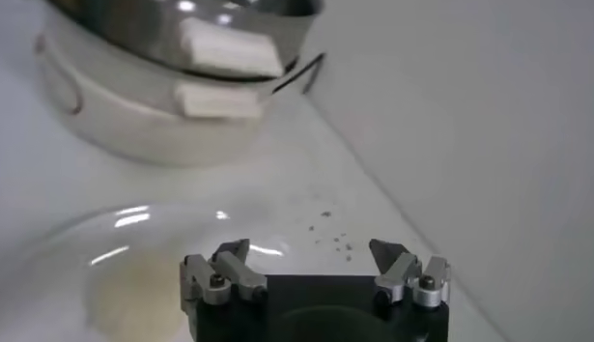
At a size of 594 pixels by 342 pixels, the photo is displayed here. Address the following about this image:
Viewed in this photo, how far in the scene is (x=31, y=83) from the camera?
0.35 meters

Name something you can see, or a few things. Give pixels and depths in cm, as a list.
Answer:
- steamer (177, 20): 26.6 cm

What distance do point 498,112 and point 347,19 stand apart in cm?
32.5

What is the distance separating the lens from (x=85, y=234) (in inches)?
10.84

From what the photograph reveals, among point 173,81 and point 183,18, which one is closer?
point 183,18

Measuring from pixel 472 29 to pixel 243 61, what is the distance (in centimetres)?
32.6

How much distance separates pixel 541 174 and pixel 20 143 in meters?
0.58

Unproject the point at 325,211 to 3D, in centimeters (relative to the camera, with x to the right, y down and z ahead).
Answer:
(3.9, 5.3, 42.2)

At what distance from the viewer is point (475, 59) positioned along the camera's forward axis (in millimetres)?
425

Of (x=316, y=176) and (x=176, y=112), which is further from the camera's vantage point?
(x=316, y=176)

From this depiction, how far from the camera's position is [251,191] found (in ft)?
1.28

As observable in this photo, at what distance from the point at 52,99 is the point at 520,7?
1.800 feet

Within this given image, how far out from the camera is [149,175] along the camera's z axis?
347mm

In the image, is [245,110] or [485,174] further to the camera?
[485,174]

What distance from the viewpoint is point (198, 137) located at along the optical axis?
34.6 cm

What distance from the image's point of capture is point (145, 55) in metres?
0.27

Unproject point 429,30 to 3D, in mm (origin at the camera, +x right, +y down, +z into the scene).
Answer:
(198, -210, 471)

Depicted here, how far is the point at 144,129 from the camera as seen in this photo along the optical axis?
12.69 inches
